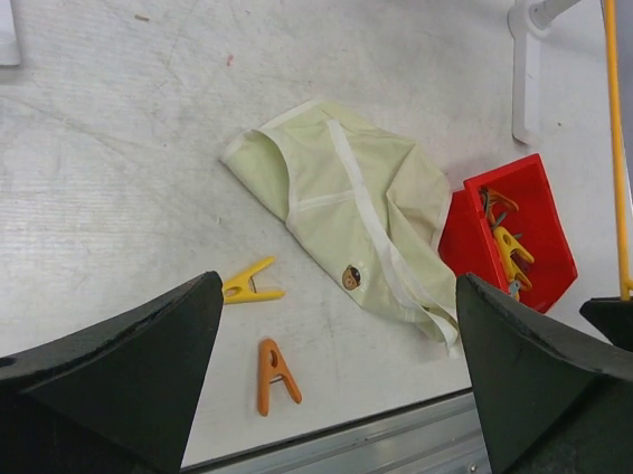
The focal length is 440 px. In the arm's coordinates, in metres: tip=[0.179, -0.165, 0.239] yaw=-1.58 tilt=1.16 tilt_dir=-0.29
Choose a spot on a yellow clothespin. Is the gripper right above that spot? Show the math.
Yellow clothespin: pixel (239, 288)
Going straight down, the gripper lands at: (195, 299)
Gap right in the picture ≈ 0.030 m
Gap up in the picture ≈ 0.009 m
Picture right, in the arm's axes = (cos(yaw), sin(yaw)) = (cos(-1.58), sin(-1.58)) = (-0.009, -1.000)
Picture up, in the arm's axes = (-sin(yaw), cos(yaw)) = (1.000, -0.009)
Move = gap right × picture right + gap up × picture up = 0.030 × (-0.009, -1.000) + 0.009 × (1.000, -0.009) = (0.009, -0.030) m
New position = tip + move = (0.179, -0.165) + (0.009, -0.030) = (0.188, -0.195) m
Distance to move = √(0.009² + (-0.030)²) = 0.031 m
Lined up (within 0.02 m)? 0.031 ≥ 0.02, so no
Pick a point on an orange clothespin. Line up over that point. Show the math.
Orange clothespin: pixel (272, 366)
Going straight down, the gripper lands at: (195, 299)
Gap right in the picture ≈ 0.060 m
Gap up in the picture ≈ -0.050 m
Picture right, in the arm's axes = (cos(yaw), sin(yaw)) = (cos(-1.58), sin(-1.58)) = (-0.009, -1.000)
Picture up, in the arm's axes = (-sin(yaw), cos(yaw)) = (1.000, -0.009)
Move = gap right × picture right + gap up × picture up = 0.060 × (-0.009, -1.000) + (-0.050) × (1.000, -0.009) = (-0.051, -0.060) m
New position = tip + move = (0.179, -0.165) + (-0.051, -0.060) = (0.128, -0.225) m
Distance to move = √((-0.051)² + (-0.060)²) = 0.079 m
Lined up to begin with (within 0.02 m)? 0.079 ≥ 0.02, so no
